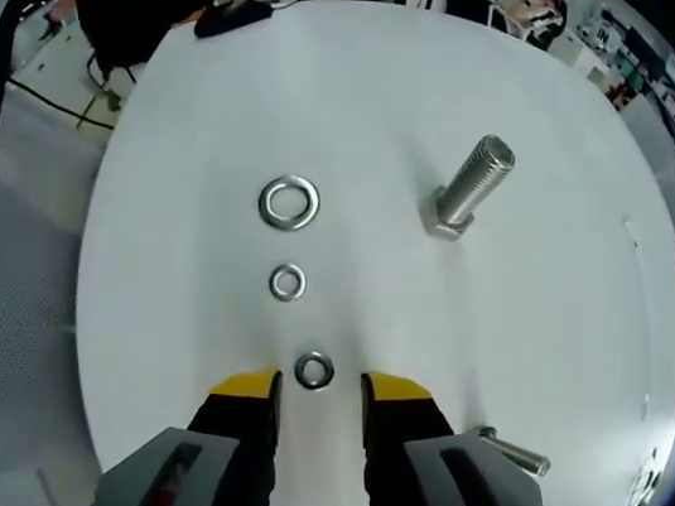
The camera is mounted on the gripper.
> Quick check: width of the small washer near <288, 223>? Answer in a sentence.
The small washer near <288, 223> has a width of 0.034 metres.
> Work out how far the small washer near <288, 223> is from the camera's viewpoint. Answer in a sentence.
The small washer near <288, 223> appears at a camera distance of 0.146 metres.
